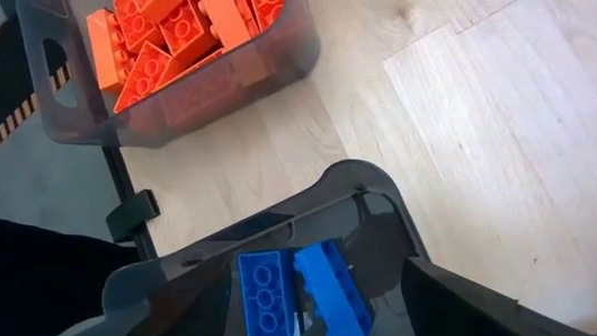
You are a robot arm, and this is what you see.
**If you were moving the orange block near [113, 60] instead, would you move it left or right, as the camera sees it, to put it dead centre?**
right

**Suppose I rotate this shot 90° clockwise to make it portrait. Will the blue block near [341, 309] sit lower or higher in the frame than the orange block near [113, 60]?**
lower

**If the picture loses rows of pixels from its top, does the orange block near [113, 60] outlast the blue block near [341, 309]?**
no

